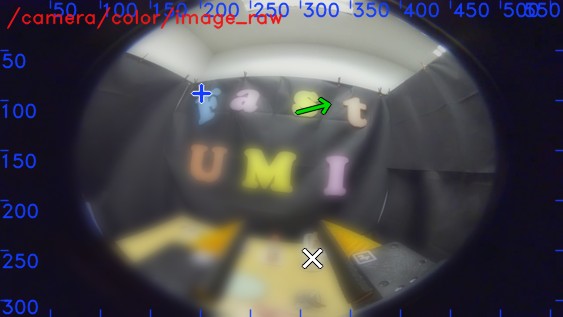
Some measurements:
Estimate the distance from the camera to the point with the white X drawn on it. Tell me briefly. I'd estimate 44.6 centimetres.
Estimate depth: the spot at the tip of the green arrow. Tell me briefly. Somewhere near 97.4 centimetres.
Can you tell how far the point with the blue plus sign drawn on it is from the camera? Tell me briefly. It's 100.3 centimetres away.
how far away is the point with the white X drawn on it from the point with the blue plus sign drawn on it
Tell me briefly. approx 159.5 centimetres
